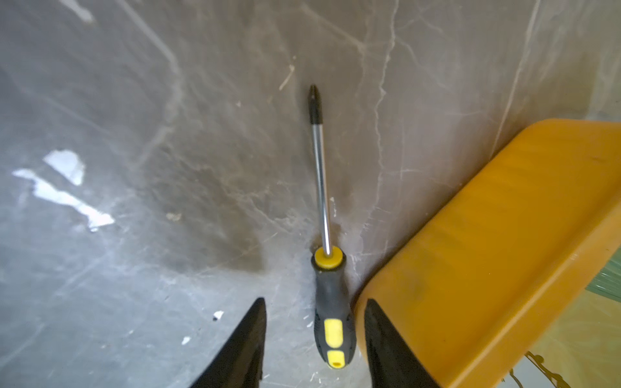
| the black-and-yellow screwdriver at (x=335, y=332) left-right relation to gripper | Right. |
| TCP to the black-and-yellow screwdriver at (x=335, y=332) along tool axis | 11 mm. |
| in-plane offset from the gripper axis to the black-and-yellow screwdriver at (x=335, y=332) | 12 mm to the right, 33 mm down. |
